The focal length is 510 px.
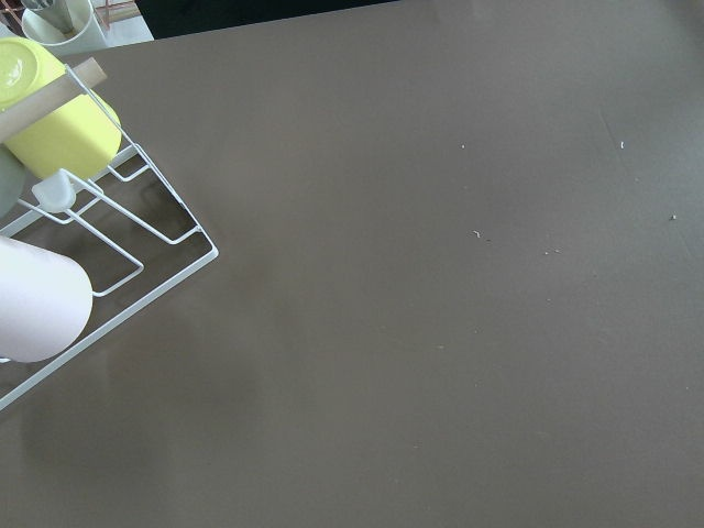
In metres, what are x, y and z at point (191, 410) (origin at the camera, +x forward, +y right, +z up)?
(0.405, -0.127, -0.114)

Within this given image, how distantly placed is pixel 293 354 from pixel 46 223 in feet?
0.815

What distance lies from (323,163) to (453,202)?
12.3cm

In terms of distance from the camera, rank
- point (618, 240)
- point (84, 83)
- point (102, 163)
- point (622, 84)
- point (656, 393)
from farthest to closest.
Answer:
point (622, 84), point (618, 240), point (656, 393), point (102, 163), point (84, 83)

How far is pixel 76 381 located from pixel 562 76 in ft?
1.694

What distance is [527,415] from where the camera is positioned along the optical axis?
40.3 cm

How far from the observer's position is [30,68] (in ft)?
1.028

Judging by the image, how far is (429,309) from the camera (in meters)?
0.429

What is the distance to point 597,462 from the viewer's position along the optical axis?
1.287ft

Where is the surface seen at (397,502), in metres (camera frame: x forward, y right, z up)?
(0.385, 0.034, -0.177)

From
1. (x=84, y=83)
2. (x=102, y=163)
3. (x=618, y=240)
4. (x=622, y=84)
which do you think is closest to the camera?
(x=84, y=83)

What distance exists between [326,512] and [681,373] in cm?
30.3

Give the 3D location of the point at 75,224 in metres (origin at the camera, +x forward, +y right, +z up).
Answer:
(0.450, -0.244, 0.037)

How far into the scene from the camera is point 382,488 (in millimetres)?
388

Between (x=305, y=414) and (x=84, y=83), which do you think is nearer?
(x=84, y=83)

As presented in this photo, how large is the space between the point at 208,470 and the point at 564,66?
48.7cm

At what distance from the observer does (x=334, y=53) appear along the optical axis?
0.506 metres

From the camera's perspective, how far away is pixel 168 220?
0.451 metres

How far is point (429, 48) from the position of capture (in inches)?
19.95

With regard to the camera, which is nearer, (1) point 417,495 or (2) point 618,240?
(1) point 417,495

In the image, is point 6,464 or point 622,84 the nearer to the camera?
point 6,464

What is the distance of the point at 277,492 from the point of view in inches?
15.24

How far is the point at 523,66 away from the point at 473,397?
0.322 meters
